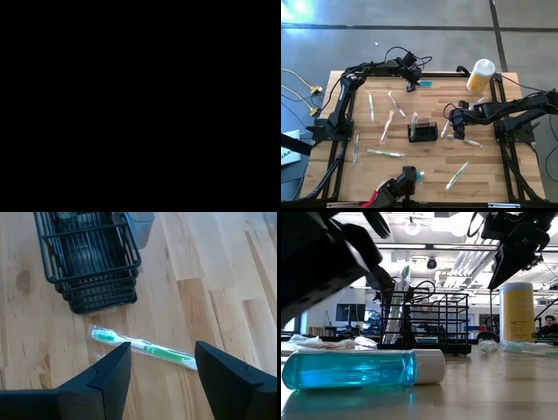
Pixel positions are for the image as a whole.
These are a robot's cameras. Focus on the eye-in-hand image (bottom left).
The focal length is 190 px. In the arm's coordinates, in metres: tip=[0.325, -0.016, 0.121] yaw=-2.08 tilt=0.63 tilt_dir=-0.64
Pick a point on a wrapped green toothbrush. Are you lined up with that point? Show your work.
Wrapped green toothbrush: at (143, 348)
Going straight down, the gripper lands at: (147, 358)
Offset right in the picture ≈ -0.005 m
Offset up in the picture ≈ 0.012 m
Picture right, in the arm's axes = (cos(yaw), sin(yaw)) = (cos(-2.08), sin(-2.08)) = (-0.487, -0.873)
Picture up, in the arm's axes = (-sin(yaw), cos(yaw)) = (0.873, -0.487)
Move = offset right × picture right + offset up × picture up = -0.005 × (-0.487, -0.873) + 0.012 × (0.873, -0.487) = (0.013, -0.001) m
Goal = tip + move = (0.325, -0.016) + (0.013, -0.001) = (0.338, -0.017) m
Distance to move = √(0.013² + (-0.001)²) = 0.013 m
Lined up (within 0.02 m)? 0.013 < 0.02, so yes
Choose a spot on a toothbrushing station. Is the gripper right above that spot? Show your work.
Toothbrushing station: at (87, 261)
Going straight down, the gripper lands at: (147, 358)
Offset right in the picture ≈ -0.080 m
Offset up in the picture ≈ 0.123 m
Picture right, in the arm's axes = (cos(yaw), sin(yaw)) = (cos(-2.08), sin(-2.08)) = (-0.487, -0.873)
Picture up, in the arm's axes = (-sin(yaw), cos(yaw)) = (0.873, -0.487)
Move = offset right × picture right + offset up × picture up = -0.080 × (-0.487, -0.873) + 0.123 × (0.873, -0.487) = (0.146, 0.010) m
Goal = tip + move = (0.325, -0.016) + (0.146, 0.010) = (0.471, -0.006) m
Distance to move = √(0.146² + 0.010²) = 0.146 m
Lined up (within 0.02 m)? 0.146 ≥ 0.02, so no
